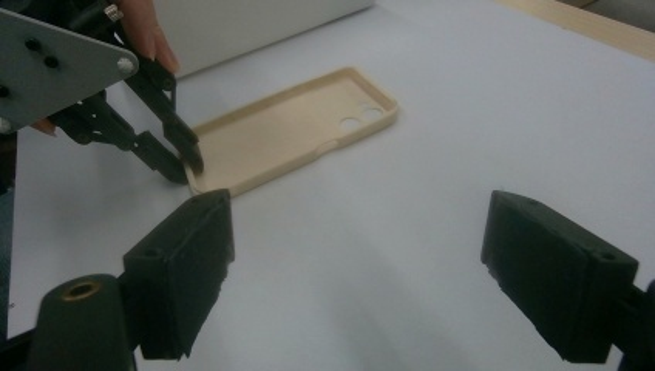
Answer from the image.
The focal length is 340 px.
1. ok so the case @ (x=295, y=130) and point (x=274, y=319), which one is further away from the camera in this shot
the case @ (x=295, y=130)
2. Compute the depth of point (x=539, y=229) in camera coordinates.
7.7 centimeters
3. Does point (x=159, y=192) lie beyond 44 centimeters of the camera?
nope
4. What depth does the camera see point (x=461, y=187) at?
22.2 centimeters
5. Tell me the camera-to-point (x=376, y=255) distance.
19.7 centimeters
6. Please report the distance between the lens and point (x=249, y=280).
19.3 centimeters
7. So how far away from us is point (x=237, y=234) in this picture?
21.4 centimeters
